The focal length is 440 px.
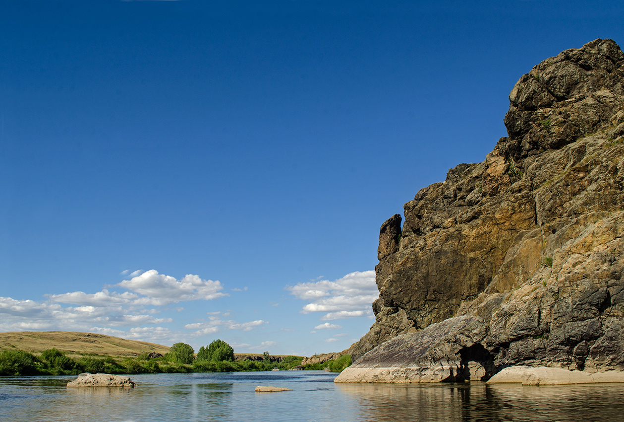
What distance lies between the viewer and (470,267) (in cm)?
7131

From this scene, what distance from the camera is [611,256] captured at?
127ft

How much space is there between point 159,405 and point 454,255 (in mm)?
55971

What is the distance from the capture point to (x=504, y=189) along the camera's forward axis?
7112 cm

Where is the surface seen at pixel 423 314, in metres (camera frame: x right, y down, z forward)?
(19.90, 18.44, 78.69)

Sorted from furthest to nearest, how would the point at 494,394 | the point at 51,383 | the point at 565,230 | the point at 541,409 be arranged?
the point at 51,383, the point at 565,230, the point at 494,394, the point at 541,409

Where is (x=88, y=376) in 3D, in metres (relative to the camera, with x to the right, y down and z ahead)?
(-26.28, 19.38, 51.84)

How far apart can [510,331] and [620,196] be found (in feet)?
61.0

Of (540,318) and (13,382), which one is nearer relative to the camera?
(540,318)

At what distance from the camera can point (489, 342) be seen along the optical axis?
44188 mm

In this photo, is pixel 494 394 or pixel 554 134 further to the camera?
pixel 554 134

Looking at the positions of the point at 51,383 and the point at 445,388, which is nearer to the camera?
the point at 445,388

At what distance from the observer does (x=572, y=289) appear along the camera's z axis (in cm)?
3975

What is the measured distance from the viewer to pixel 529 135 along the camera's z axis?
67812 millimetres

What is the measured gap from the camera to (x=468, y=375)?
44.4m

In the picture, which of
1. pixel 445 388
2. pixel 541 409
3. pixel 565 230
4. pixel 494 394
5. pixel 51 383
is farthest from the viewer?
pixel 51 383

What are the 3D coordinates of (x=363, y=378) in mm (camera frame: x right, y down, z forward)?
(5970, 19562, 51562)

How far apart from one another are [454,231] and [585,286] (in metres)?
35.8

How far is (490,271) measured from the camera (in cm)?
6900

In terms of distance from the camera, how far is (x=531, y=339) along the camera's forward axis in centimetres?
4116

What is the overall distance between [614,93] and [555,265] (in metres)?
32.7

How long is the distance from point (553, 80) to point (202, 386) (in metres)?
66.4

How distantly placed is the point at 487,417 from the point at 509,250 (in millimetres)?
51554
